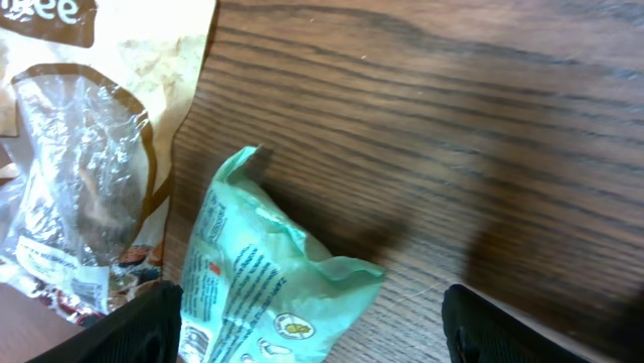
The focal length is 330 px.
forward reach from the gripper tips to the white label at (52,265) (cm) = 5.9
fingertips → the mint-green packet (cm) = 1.4
L/R of the white label at (52,265) w.r.t. gripper = left
